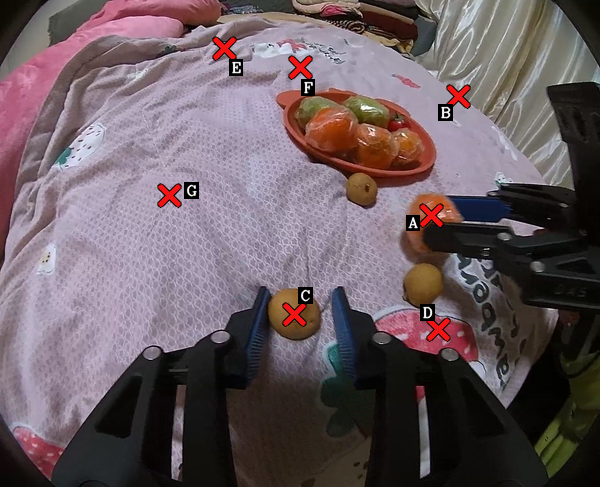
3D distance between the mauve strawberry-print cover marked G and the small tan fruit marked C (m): 0.11
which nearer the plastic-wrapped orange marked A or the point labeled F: plastic-wrapped orange marked A
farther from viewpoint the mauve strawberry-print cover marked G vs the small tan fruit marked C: mauve strawberry-print cover
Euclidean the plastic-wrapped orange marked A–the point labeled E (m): 0.40
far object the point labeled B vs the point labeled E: point labeled B
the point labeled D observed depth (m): 0.12
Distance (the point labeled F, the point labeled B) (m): 0.45
